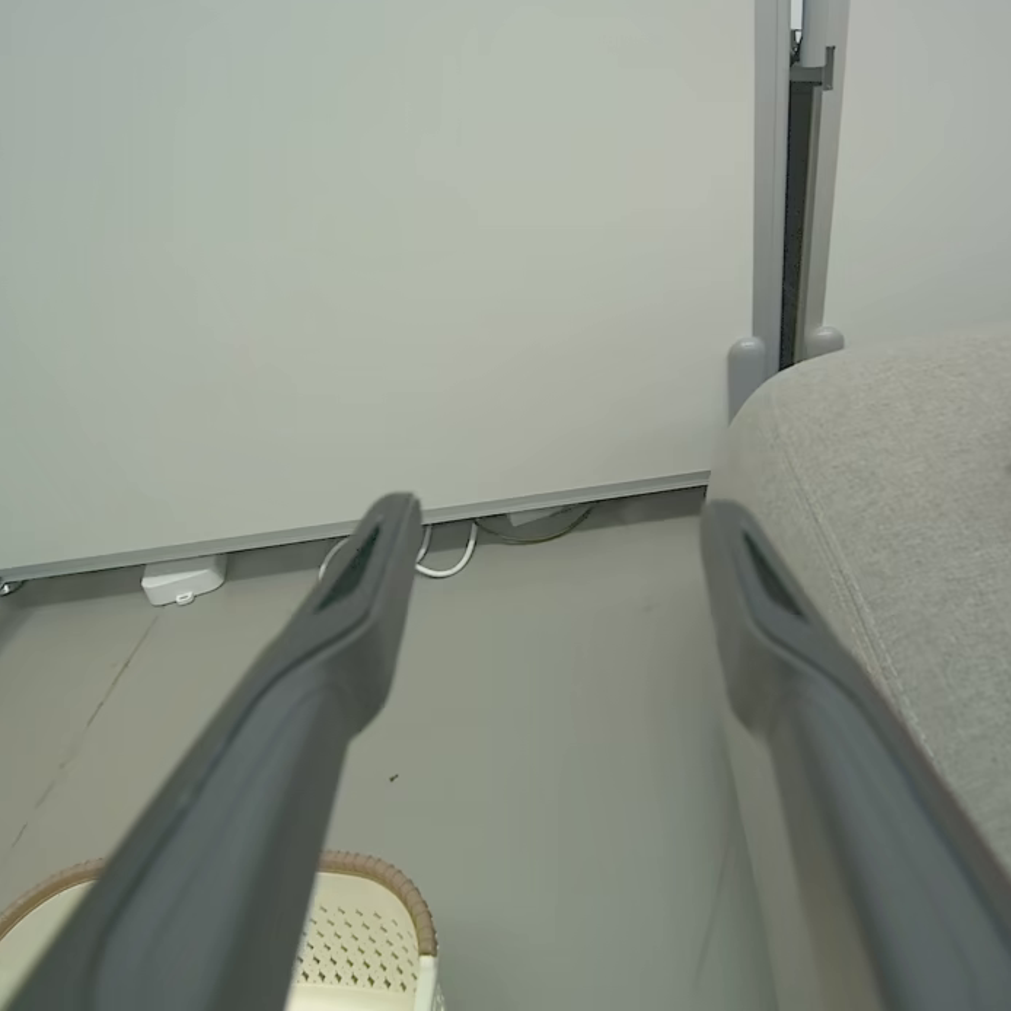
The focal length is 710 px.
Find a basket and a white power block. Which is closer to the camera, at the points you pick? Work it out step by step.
Basket: pixel (367, 940), depth ≈ 44.2 cm
White power block: pixel (179, 579), depth ≈ 88.6 cm
Comparison: 44.2 < 88.6
Answer: basket
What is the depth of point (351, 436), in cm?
78.2
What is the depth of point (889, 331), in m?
0.74
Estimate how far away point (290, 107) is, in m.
0.60
